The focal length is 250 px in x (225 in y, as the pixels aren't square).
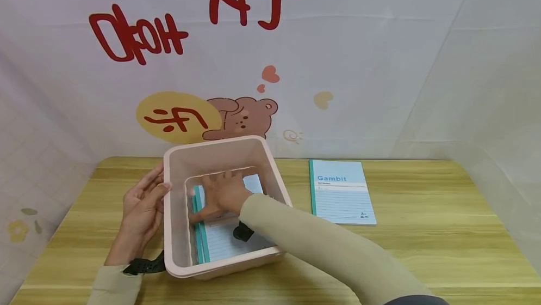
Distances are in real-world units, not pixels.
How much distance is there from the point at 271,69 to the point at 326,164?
329 mm

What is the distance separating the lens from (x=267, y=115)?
611 millimetres

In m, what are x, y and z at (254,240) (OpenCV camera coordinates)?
(-0.033, 0.194, 0.501)

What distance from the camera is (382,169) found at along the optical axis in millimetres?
694

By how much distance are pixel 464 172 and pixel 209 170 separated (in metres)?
0.699

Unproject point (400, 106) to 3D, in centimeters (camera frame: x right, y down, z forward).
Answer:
(30.2, -11.9, 58.8)

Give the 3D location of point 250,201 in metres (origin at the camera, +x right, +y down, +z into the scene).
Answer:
(-0.032, 0.087, 0.404)

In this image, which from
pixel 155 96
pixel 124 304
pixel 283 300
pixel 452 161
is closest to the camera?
pixel 124 304

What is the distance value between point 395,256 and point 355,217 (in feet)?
0.375

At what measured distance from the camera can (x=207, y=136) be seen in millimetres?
641

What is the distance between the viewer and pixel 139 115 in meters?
0.562

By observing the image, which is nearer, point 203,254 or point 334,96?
point 203,254

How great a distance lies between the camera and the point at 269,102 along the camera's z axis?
58.5 centimetres

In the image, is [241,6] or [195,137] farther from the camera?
[195,137]

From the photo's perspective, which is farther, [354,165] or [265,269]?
[354,165]

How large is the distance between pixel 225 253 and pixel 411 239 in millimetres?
407

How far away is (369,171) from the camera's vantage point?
685 millimetres

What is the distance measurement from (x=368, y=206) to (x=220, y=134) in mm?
414

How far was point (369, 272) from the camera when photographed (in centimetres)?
27.9

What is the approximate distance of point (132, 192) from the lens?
45.8 centimetres

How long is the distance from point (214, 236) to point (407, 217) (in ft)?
1.482

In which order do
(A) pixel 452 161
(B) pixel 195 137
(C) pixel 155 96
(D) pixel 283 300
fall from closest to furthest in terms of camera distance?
(D) pixel 283 300, (C) pixel 155 96, (B) pixel 195 137, (A) pixel 452 161

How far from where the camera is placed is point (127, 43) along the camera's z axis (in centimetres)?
42.8
